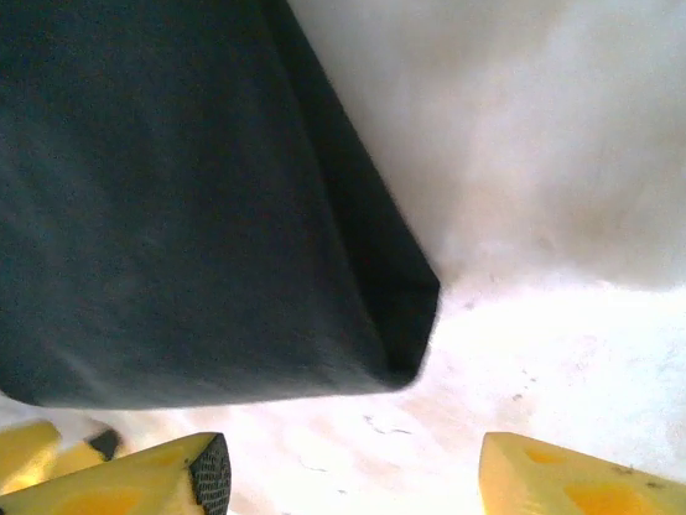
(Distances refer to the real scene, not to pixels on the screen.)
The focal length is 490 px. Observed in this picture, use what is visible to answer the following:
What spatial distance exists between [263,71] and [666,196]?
0.085m

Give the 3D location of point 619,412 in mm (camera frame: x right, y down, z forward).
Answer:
(70, 39, 119)

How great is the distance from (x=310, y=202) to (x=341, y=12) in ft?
0.137

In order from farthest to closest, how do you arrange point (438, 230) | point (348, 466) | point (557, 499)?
point (348, 466)
point (438, 230)
point (557, 499)

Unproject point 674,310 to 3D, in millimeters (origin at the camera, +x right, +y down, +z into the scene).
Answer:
(71, 11, 102)

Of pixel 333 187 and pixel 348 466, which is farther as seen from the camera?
pixel 348 466

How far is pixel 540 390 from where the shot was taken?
0.128m

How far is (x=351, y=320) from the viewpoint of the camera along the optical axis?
0.112m

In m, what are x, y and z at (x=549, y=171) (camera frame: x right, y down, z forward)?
(0.043, -0.018, 0.102)

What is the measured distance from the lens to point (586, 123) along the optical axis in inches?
3.70

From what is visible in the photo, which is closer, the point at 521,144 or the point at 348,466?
the point at 521,144

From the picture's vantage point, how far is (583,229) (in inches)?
4.08

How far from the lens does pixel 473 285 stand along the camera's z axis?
0.404ft

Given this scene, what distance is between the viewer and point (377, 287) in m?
0.129

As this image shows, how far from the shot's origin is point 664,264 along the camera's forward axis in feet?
0.324

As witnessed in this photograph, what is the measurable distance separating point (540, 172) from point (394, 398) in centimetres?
8.7

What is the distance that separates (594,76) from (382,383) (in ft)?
0.257

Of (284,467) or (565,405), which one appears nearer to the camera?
(565,405)

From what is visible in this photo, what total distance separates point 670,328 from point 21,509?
0.123m

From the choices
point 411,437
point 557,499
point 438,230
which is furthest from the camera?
point 411,437

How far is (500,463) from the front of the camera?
79 millimetres

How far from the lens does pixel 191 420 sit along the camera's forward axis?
0.232 metres

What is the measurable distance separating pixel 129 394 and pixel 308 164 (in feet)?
0.389
